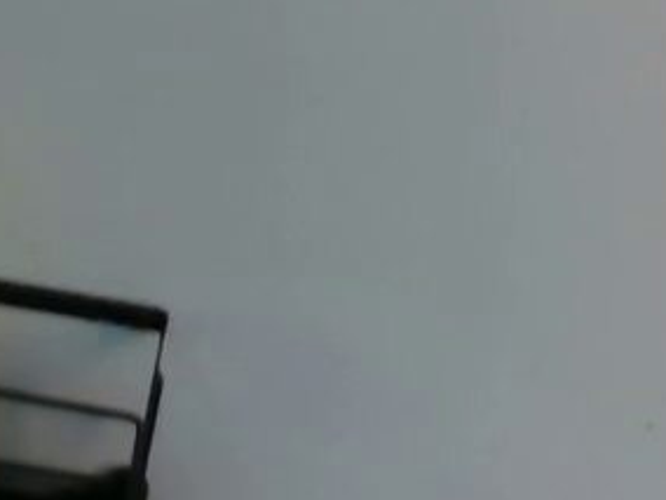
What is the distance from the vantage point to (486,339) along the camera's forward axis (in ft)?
1.941

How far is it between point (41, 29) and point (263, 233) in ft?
0.392

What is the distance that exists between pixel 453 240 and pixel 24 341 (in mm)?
183

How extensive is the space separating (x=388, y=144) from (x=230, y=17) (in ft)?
0.259

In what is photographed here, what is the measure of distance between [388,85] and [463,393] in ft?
0.485

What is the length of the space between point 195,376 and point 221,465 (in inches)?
2.01

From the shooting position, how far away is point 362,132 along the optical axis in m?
0.540

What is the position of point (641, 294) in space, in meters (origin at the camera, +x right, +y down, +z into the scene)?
(0.124, 0.018, 0.581)

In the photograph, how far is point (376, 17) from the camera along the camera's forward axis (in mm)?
516

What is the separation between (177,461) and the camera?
0.627 m

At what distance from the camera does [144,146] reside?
0.542 m

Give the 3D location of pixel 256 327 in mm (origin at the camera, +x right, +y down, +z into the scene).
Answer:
(-32, 32, 587)

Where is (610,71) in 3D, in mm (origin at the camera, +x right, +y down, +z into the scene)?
(103, -67, 530)

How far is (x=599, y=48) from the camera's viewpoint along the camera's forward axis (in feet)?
1.722

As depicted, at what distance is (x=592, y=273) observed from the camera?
0.575 meters

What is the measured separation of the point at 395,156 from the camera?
54.6cm

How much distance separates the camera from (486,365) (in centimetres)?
59.9

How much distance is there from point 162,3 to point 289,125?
68mm
